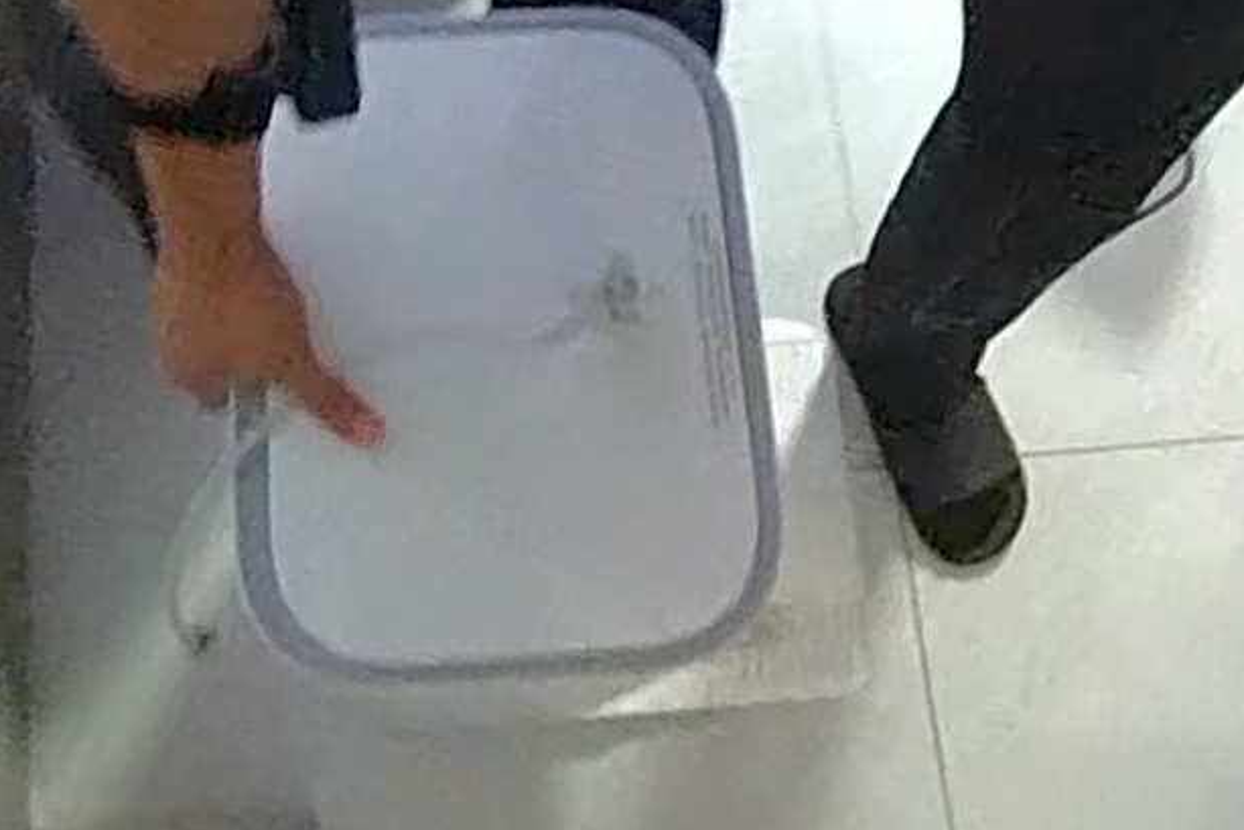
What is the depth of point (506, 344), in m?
0.644
